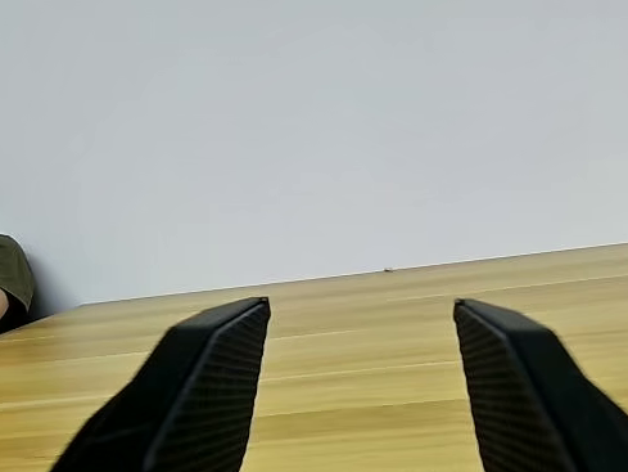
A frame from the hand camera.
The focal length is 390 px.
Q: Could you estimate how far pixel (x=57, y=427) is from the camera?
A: 33.0 centimetres.
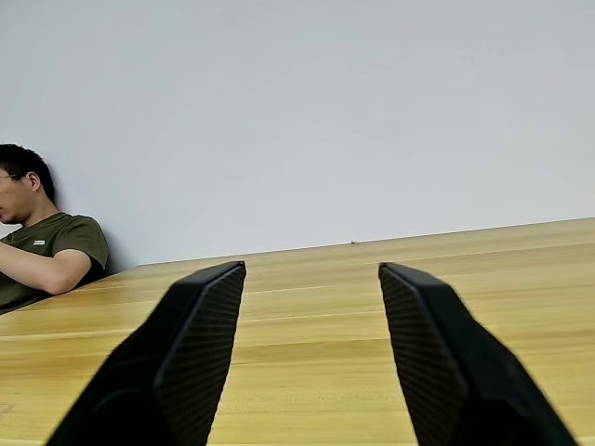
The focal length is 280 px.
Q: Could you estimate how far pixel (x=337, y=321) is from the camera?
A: 34.3 centimetres.
